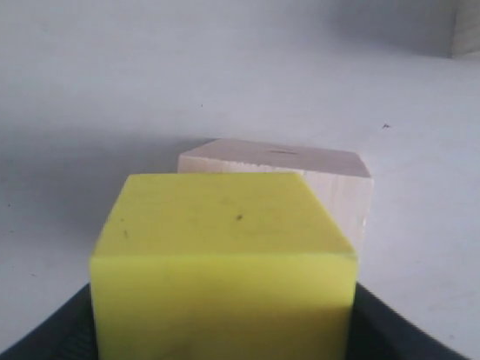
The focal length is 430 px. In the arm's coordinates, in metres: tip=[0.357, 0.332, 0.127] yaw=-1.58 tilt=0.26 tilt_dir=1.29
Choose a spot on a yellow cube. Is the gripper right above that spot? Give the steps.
Yellow cube: pixel (222, 296)
Spot straight below the gripper: (220, 312)
Offset right in the image ~ 0.006 m
Offset up in the image ~ 0.020 m
Image right, in the arm's axes = (cos(yaw), sin(yaw)) = (cos(-1.58), sin(-1.58)) = (-0.009, -1.000)
Image up, in the arm's axes = (-sin(yaw), cos(yaw)) = (1.000, -0.009)
Move = offset right * image right + offset up * image up = 0.006 * (-0.009, -1.000) + 0.020 * (1.000, -0.009) = (0.020, -0.006) m
Target = tip + move = (0.357, 0.332) + (0.020, -0.006) = (0.377, 0.326) m
Length of the move = sqrt(0.020**2 + (-0.006)**2) = 0.021 m
Lined up (within 0.02 m)? 0.021 >= 0.02, so no
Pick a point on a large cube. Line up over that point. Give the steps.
Large cube: pixel (322, 174)
Spot straight below the gripper: (220, 312)
Offset right in the image ~ 0.025 m
Offset up in the image ~ 0.025 m
Image right, in the arm's axes = (cos(yaw), sin(yaw)) = (cos(-1.58), sin(-1.58)) = (-0.009, -1.000)
Image up, in the arm's axes = (-sin(yaw), cos(yaw)) = (1.000, -0.009)
Move = offset right * image right + offset up * image up = 0.025 * (-0.009, -1.000) + 0.025 * (1.000, -0.009) = (0.025, -0.025) m
Target = tip + move = (0.357, 0.332) + (0.025, -0.025) = (0.382, 0.307) m
Length of the move = sqrt(0.025**2 + (-0.025)**2) = 0.035 m
Lined up before moving (within 0.02 m)? 0.035 >= 0.02, so no
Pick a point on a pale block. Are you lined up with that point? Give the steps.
Pale block: pixel (474, 31)
Spot straight below the gripper: (220, 312)
Offset right in the image ~ 0.084 m
Offset up in the image ~ 0.083 m
Image right, in the arm's axes = (cos(yaw), sin(yaw)) = (cos(-1.58), sin(-1.58)) = (-0.009, -1.000)
Image up, in the arm's axes = (-sin(yaw), cos(yaw)) = (1.000, -0.009)
Move = offset right * image right + offset up * image up = 0.084 * (-0.009, -1.000) + 0.083 * (1.000, -0.009) = (0.082, -0.085) m
Target = tip + move = (0.357, 0.332) + (0.082, -0.085) = (0.439, 0.247) m
Length of the move = sqrt(0.082**2 + (-0.085)**2) = 0.118 m
Lined up (within 0.02 m)? 0.118 >= 0.02, so no
